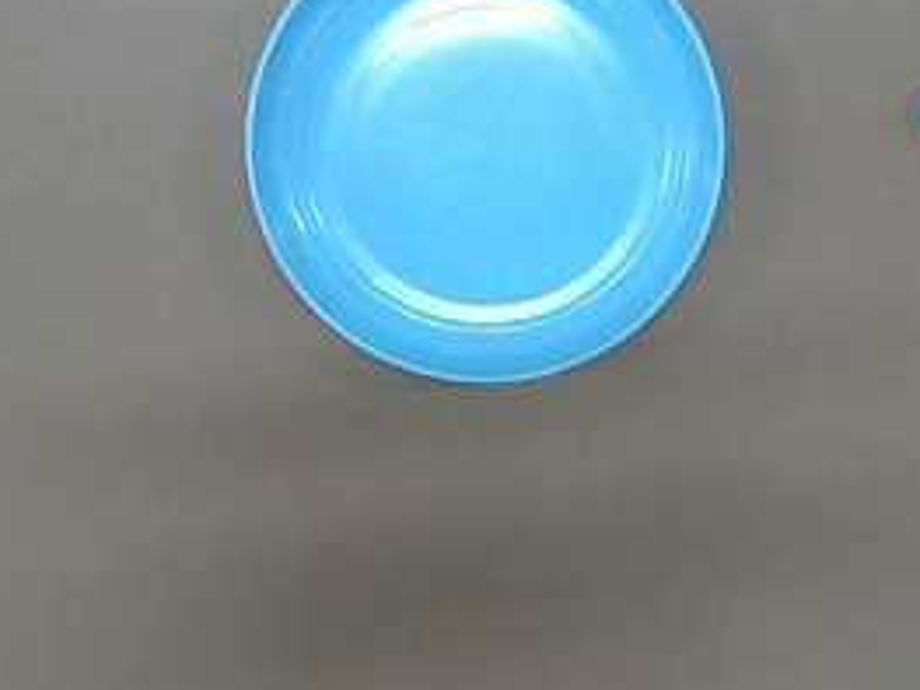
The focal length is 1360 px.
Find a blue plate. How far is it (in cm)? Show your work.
Location: (480, 124)
Endpoints: (250, 143), (722, 143)
Apparent size = 722 - 250 = 472 px
Physical size: about 19.6 cm
Depth = focal length * physical size / apparent size = 1360 * 19.6 / 472 = 56.5 cm
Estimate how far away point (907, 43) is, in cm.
58.1
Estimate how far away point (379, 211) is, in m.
0.580
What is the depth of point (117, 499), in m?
0.607
